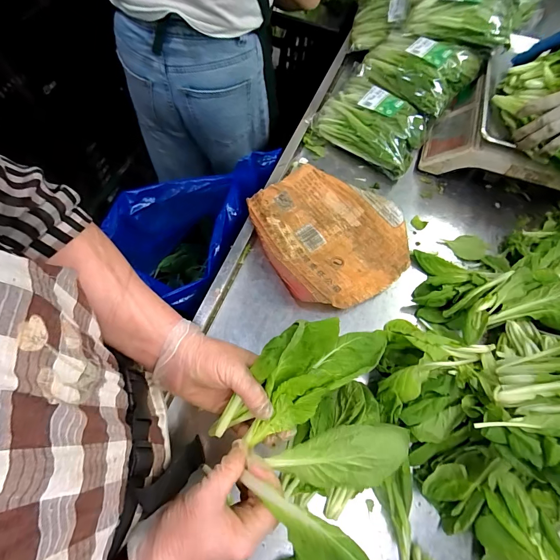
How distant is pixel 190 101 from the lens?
72.8 centimetres

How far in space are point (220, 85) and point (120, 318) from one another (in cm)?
58.7

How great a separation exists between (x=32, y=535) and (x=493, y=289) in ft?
1.893

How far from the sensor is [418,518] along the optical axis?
1.430 feet

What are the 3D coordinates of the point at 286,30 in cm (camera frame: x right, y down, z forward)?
(1.7, -66.3, 88.9)

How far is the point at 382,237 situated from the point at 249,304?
26.4cm

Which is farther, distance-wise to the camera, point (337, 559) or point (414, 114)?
point (414, 114)

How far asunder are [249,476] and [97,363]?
0.594 ft

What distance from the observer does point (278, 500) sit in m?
0.296

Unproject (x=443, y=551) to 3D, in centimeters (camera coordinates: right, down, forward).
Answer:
(20.6, 34.1, 42.1)

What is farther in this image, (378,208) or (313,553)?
(378,208)

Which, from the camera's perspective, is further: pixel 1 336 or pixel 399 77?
pixel 399 77

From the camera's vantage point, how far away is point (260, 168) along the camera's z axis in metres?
0.684

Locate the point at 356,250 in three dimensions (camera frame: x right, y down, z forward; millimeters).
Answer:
(136, -52, 593)

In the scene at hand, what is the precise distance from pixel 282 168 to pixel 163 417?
0.473 metres

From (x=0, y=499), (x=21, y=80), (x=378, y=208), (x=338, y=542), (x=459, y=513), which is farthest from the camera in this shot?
(x=21, y=80)

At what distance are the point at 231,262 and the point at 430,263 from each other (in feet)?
1.106

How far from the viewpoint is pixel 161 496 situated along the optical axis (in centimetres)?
31.3

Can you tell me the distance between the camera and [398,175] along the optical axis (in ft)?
2.109

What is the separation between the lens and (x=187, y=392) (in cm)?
34.7

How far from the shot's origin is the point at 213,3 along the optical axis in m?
0.598

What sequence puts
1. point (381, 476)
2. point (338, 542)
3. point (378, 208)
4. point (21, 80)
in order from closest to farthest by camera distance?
point (338, 542), point (381, 476), point (378, 208), point (21, 80)

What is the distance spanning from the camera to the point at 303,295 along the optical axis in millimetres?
525
